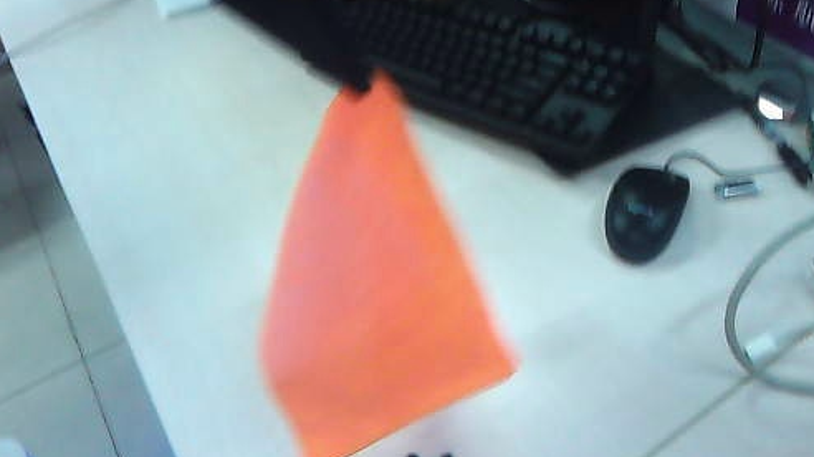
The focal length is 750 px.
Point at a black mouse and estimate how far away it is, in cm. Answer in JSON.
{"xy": [647, 197], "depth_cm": 61.2}
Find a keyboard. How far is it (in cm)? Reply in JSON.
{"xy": [538, 83], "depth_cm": 71.4}
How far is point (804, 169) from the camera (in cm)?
66.6
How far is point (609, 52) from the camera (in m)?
0.728
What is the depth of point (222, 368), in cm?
55.0
